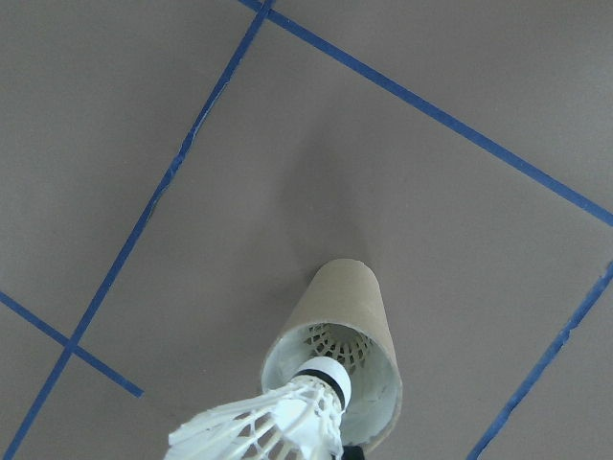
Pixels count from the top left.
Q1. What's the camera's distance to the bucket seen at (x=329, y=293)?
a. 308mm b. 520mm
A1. a

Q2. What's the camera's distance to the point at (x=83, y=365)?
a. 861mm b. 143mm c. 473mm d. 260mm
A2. c

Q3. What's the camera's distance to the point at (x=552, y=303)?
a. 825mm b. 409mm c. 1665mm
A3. b

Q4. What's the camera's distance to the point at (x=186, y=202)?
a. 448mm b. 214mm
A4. a

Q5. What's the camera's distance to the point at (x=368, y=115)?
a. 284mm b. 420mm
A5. b

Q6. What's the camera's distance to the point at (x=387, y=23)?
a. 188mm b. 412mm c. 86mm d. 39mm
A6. b

